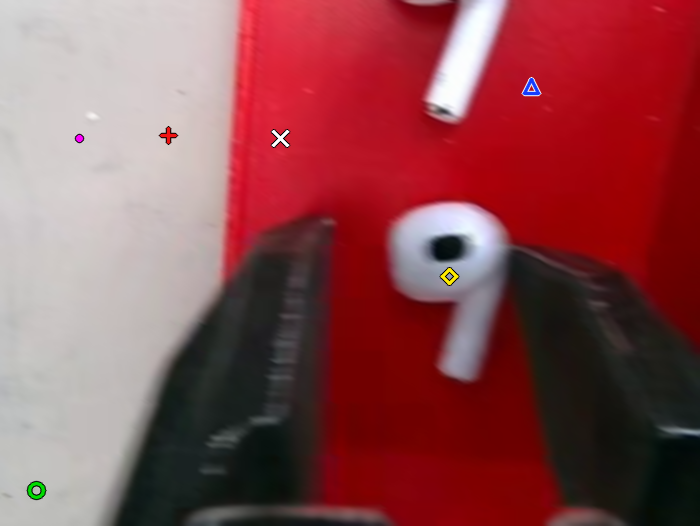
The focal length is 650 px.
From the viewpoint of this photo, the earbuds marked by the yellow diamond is 0.101 metres away.
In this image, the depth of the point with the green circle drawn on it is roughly 0.126 metres.
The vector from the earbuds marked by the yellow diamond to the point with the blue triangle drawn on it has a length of 0.033 metres.
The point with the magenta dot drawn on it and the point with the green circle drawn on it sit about 0.067 metres from each other.
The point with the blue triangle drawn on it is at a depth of 0.101 metres.
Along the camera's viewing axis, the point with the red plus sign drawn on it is 0.107 metres out.
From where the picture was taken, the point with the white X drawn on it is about 0.105 metres away.
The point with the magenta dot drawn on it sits 0.107 metres from the camera.
